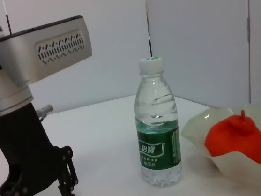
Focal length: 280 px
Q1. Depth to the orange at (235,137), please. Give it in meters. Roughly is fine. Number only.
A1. 0.41

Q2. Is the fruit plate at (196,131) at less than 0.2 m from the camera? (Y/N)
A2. N.

